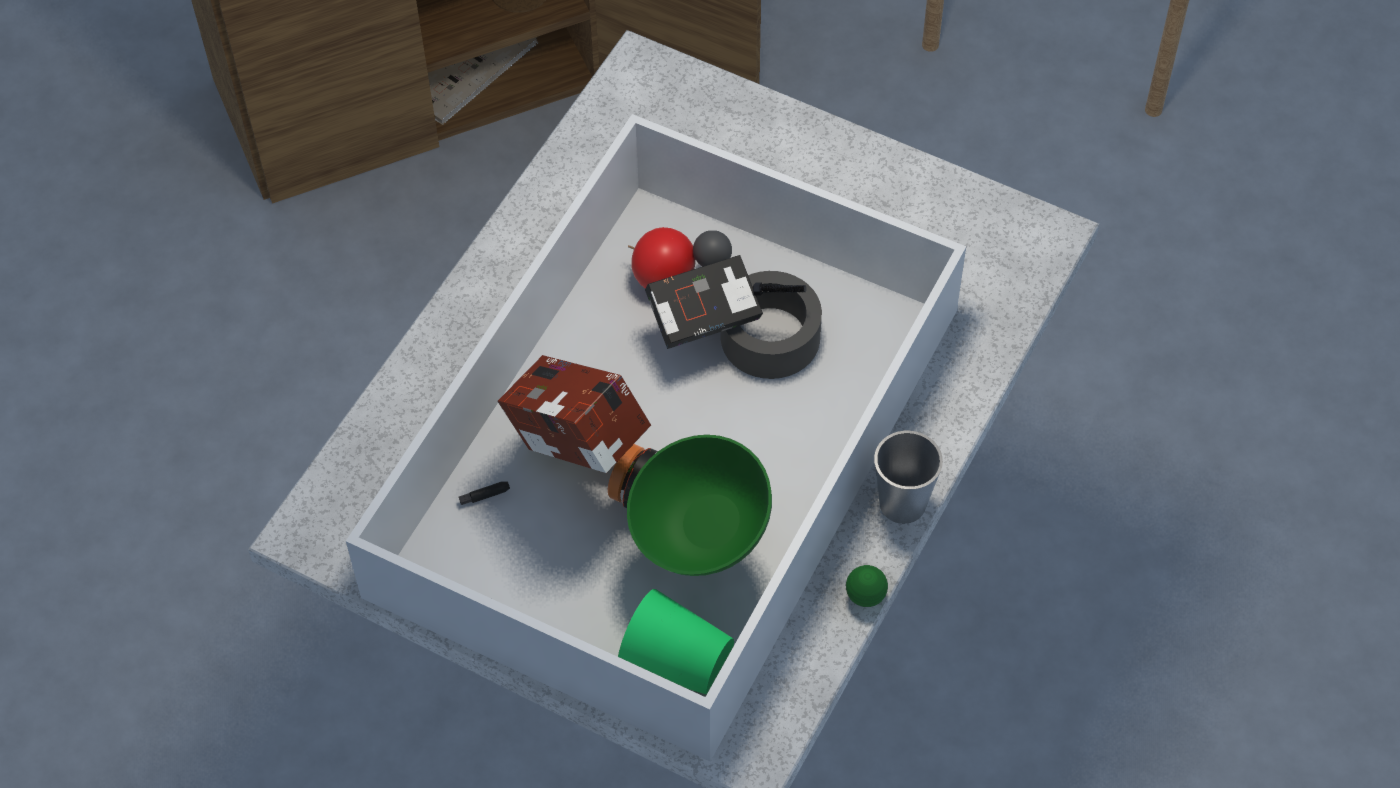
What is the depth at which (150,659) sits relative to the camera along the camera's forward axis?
131.64 inches

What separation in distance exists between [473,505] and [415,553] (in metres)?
0.080

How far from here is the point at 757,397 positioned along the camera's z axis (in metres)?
2.563

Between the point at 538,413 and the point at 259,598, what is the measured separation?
116.1cm

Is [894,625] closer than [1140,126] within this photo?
Yes

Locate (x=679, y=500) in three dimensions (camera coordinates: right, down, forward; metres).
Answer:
(-0.021, 0.108, 2.418)

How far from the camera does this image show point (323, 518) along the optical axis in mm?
2490

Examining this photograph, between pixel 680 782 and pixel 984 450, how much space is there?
68.8 centimetres

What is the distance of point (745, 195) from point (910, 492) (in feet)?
1.373

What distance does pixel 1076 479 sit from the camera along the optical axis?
3.489 m

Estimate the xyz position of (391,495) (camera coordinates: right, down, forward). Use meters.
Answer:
(-0.307, 0.101, 2.378)

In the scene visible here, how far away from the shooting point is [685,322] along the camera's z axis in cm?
252.3

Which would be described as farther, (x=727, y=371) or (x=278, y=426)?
(x=278, y=426)

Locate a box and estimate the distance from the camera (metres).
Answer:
(574, 413), 2.334 metres

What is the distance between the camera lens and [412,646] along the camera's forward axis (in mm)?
3351

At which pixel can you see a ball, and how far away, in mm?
(711, 247), 2580 mm

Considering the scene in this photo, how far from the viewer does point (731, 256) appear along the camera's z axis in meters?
2.664

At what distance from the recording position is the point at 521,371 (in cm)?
258.3

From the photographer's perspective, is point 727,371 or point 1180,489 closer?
point 727,371
